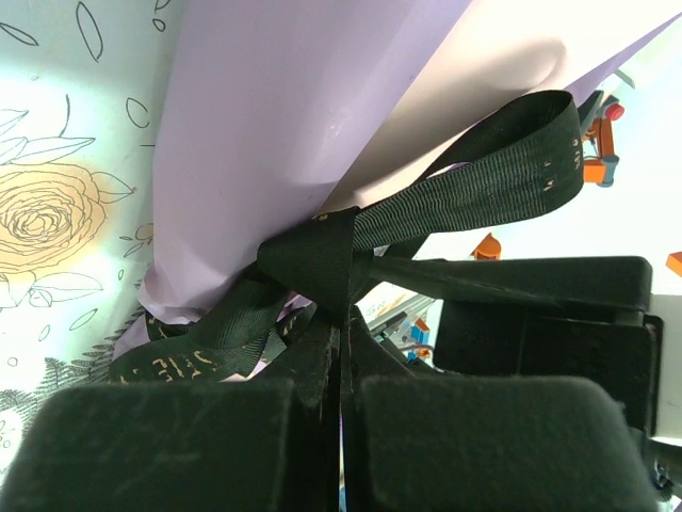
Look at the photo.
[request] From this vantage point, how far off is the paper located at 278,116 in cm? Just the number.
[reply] 9.7
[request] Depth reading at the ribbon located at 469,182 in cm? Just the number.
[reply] 12.7
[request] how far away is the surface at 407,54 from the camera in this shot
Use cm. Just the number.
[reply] 9.2
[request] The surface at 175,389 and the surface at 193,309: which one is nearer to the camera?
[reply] surface at 175,389
